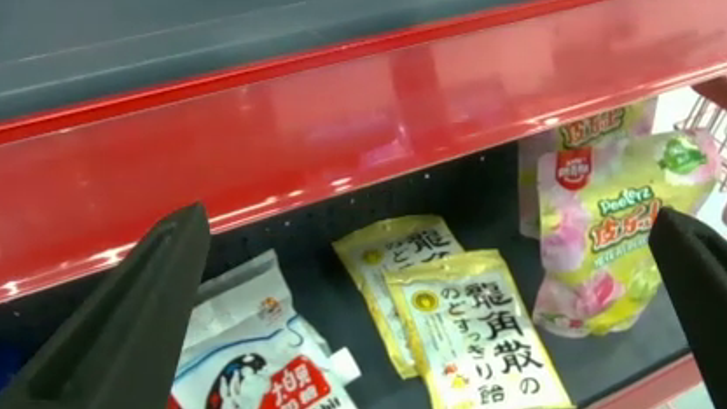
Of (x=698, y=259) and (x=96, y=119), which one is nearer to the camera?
(x=698, y=259)

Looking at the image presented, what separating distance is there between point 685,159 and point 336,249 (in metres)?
0.359

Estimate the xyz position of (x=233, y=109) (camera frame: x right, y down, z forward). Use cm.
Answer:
(-3.4, -2.5, 15.5)

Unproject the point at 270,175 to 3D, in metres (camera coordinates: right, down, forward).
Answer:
(-0.026, -0.008, 0.162)

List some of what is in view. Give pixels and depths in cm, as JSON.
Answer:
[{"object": "green-pink bag", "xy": [612, 226], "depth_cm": 50.2}, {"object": "white bag", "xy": [261, 390], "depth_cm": 48.8}]

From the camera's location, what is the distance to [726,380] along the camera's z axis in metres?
0.097

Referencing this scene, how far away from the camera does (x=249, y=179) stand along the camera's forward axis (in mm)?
160

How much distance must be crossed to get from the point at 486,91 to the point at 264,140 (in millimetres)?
70

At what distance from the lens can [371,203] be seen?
65.7cm

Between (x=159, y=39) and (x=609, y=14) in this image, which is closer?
(x=159, y=39)

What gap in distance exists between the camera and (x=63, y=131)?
142 mm

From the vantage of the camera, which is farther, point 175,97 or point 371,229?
point 371,229

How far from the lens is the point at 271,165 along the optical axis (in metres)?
0.162

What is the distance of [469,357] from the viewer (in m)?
0.524

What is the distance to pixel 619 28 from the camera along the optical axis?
0.631 ft

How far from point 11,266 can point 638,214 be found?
19.25 inches

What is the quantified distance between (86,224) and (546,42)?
0.144 metres

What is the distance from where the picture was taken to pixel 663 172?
495 mm
